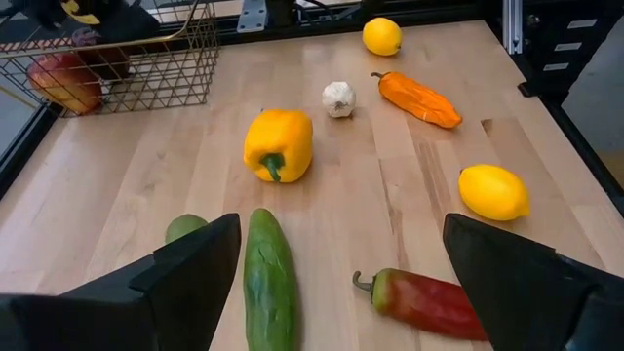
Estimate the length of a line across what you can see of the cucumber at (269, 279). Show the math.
Actual size ~ 4.6 cm
Endpoints: (244, 281), (296, 278)
Size in the image = sqrt((296 - 244)**2 + (281 - 278)**2) = 52 px
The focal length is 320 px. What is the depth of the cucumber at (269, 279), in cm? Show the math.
Depth = focal length * actual size / size in the image = 320 * 4.6 / 52 = 28.3 cm
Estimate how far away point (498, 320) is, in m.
0.081
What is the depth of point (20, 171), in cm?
43.3
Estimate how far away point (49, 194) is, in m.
0.404
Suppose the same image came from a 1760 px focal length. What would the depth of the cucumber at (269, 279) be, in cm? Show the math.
Depth = focal length * actual size / size in the image = 1760 * 4.6 / 52 = 155.7 cm
